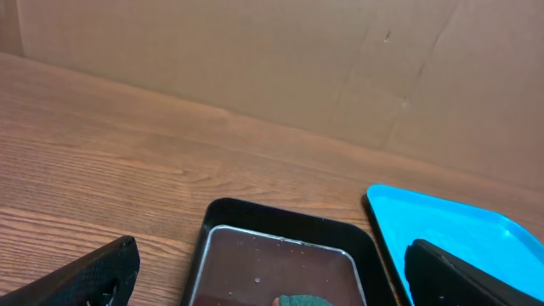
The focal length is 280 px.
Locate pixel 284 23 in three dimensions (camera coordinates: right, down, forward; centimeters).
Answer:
(2.2, -25.5, 53.7)

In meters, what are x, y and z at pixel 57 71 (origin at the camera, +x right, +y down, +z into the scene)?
(-0.432, -0.164, 0.546)

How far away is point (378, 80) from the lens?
1.931ft

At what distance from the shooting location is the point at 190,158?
42.2cm

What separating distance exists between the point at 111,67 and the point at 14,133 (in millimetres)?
266

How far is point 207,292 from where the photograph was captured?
0.247m

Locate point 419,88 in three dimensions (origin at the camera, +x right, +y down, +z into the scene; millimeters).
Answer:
(318, -142, 596)

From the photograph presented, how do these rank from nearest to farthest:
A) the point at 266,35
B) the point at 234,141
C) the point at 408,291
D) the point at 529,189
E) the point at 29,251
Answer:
the point at 29,251 < the point at 408,291 < the point at 234,141 < the point at 266,35 < the point at 529,189

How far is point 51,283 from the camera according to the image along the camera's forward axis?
6.1 cm

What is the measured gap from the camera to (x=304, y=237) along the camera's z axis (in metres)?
0.327

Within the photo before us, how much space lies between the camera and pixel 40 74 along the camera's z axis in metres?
0.518

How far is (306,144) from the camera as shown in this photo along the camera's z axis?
578 mm

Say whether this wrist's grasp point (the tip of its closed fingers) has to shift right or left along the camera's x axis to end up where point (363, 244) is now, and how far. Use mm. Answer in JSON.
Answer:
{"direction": "right", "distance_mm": 106}

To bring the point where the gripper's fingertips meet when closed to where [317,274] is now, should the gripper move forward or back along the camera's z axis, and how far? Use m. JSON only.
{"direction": "forward", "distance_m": 0.201}

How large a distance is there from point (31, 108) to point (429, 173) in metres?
0.757

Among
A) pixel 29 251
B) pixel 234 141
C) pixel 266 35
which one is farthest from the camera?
pixel 266 35

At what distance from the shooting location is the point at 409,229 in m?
0.414

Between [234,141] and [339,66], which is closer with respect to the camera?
[234,141]

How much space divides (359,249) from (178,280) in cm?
20.1

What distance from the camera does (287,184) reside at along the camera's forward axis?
1.417 ft

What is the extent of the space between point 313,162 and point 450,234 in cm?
24.8

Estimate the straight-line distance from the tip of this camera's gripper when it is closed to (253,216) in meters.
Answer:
0.223

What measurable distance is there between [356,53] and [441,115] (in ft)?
0.821

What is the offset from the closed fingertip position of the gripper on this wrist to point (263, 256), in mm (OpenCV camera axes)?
(-9, 77, 203)

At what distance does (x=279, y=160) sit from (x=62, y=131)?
33.1 cm

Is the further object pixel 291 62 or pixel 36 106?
pixel 291 62
